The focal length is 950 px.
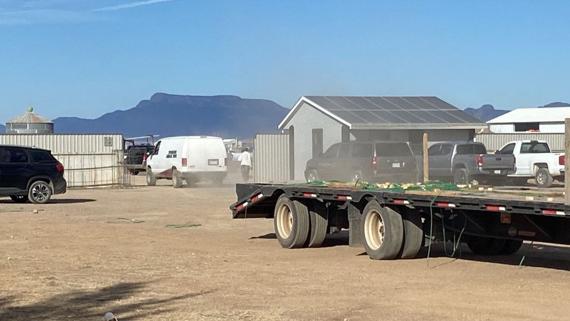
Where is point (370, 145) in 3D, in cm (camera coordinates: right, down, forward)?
(297, -51, 3291)

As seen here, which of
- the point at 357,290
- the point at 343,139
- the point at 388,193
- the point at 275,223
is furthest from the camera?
the point at 343,139

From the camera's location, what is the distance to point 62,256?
1545 cm

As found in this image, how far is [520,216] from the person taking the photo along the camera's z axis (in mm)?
13211

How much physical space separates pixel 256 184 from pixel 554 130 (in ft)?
199

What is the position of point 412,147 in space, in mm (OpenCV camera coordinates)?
(5450, -534, 40406)

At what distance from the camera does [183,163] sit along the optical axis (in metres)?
38.8

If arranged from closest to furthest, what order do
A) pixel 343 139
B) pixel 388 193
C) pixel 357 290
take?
1. pixel 357 290
2. pixel 388 193
3. pixel 343 139

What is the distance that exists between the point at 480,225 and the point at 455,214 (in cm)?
51

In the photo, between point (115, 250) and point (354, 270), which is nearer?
point (354, 270)

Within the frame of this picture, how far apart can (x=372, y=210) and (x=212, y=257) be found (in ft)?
8.97

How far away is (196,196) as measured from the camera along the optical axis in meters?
33.2

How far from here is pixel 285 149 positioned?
1738 inches

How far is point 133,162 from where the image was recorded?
51188 mm

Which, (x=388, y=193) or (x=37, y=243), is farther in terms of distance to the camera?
(x=37, y=243)

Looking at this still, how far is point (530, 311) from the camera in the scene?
33.6 feet

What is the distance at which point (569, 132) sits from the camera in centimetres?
1191

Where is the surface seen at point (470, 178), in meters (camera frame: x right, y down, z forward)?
(6.90, 0.67, 35.31)

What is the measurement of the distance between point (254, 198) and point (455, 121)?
1022 inches

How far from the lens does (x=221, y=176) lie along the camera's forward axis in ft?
130

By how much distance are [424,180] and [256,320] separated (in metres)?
10.0

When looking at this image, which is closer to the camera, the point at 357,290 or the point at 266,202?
the point at 357,290

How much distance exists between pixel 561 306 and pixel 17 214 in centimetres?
1719
